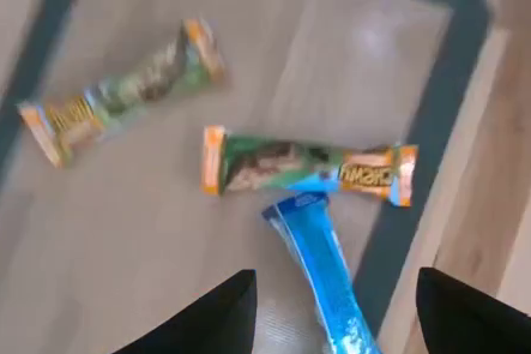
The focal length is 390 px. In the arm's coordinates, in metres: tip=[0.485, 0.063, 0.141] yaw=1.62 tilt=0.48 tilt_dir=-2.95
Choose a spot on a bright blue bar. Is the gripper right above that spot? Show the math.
Bright blue bar: pixel (330, 295)
Where the gripper would land: (334, 272)
Error right in the picture ≈ -0.003 m
Error up in the picture ≈ -0.013 m
Picture right, in the arm's axes = (cos(yaw), sin(yaw)) = (cos(1.62), sin(1.62)) = (-0.049, 0.999)
Picture up, in the arm's axes = (-sin(yaw), cos(yaw)) = (-0.999, -0.049)
Move = error right * picture right + error up * picture up = -0.003 * (-0.049, 0.999) + (-0.013) * (-0.999, -0.049) = (0.013, -0.002) m
New position = tip + move = (0.485, 0.063) + (0.013, -0.002) = (0.498, 0.061) m
Length of the move = sqrt(0.013^2 + (-0.002)^2) = 0.013 m
Lined up (within 0.02 m)? 0.013 < 0.02, so yes
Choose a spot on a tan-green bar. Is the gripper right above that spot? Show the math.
Tan-green bar: pixel (307, 167)
Where the gripper would land: (334, 272)
Error right in the picture ≈ -0.016 m
Error up in the picture ≈ 0.064 m
Picture right, in the arm's axes = (cos(yaw), sin(yaw)) = (cos(1.62), sin(1.62)) = (-0.049, 0.999)
Picture up, in the arm's axes = (-sin(yaw), cos(yaw)) = (-0.999, -0.049)
Move = error right * picture right + error up * picture up = -0.016 * (-0.049, 0.999) + 0.064 * (-0.999, -0.049) = (-0.063, -0.019) m
New position = tip + move = (0.485, 0.063) + (-0.063, -0.019) = (0.422, 0.044) m
Length of the move = sqrt((-0.063)^2 + (-0.019)^2) = 0.066 m
Lined up (within 0.02 m)? 0.066 >= 0.02, so no
